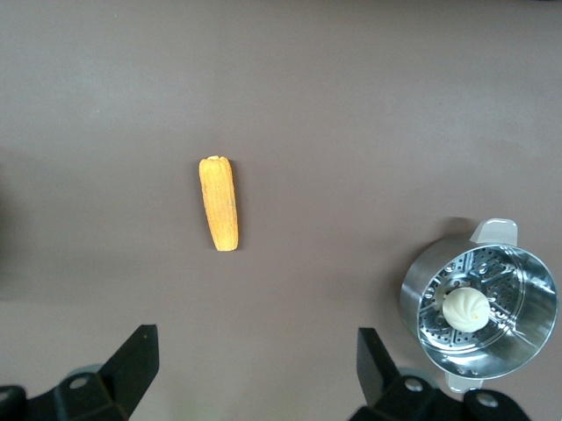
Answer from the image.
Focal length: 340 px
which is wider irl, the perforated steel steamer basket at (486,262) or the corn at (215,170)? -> The perforated steel steamer basket
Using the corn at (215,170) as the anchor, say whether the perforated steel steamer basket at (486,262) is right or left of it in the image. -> Right
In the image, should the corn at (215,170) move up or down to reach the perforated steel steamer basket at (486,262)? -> Down
